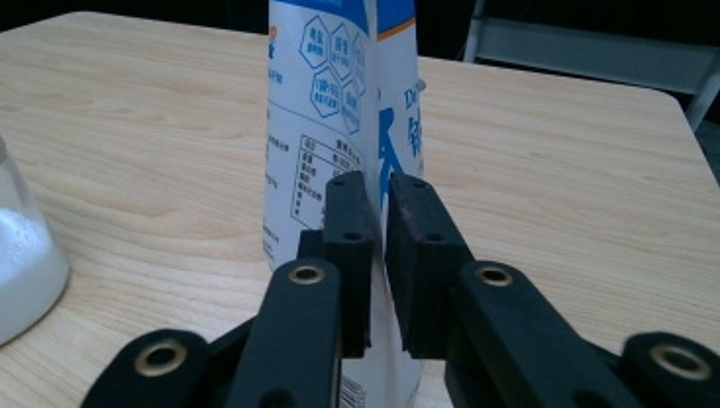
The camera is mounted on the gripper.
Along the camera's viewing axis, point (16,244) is 18.1 cm out.
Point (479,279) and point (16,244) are 20.4 cm apart.
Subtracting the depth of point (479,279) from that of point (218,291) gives 14.5 cm.
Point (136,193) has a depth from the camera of 27.9 cm.
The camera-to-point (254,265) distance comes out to 23.1 cm.
